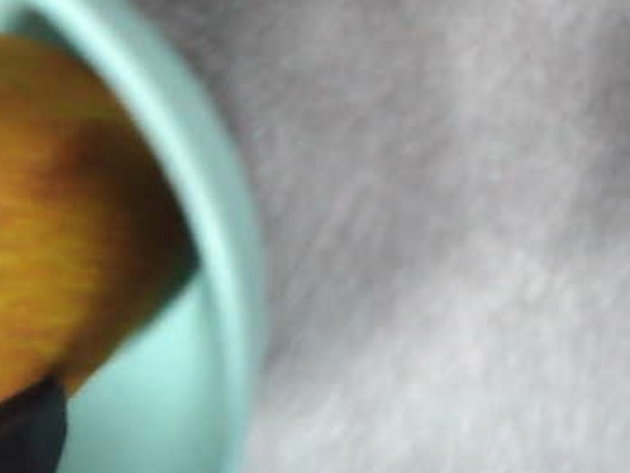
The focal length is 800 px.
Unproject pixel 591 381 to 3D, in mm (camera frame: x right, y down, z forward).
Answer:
(50, 26, 146)

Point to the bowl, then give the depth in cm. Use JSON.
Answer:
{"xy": [231, 304], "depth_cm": 9.6}

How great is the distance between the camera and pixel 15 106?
0.114 meters

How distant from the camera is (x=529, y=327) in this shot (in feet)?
0.477

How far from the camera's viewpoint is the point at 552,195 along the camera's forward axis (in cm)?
13.8

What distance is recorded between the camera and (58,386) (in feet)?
0.401

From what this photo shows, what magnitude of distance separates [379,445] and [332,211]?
0.158 ft

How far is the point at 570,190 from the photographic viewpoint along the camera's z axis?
0.449ft

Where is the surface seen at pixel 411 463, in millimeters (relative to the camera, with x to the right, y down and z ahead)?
(19, 44, 159)

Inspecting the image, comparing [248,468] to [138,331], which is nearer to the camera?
[138,331]

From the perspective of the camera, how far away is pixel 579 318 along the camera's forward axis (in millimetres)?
143

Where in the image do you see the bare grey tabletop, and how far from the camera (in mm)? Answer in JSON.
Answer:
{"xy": [543, 141], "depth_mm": 136}

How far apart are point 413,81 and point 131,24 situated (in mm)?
52

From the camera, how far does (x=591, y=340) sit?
0.470 feet

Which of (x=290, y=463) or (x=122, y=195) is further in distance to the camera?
(x=290, y=463)

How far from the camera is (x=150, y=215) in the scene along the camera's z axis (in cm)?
12.4

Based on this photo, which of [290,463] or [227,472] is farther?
[290,463]

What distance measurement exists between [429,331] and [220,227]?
6.7cm

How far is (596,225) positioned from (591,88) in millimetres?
24
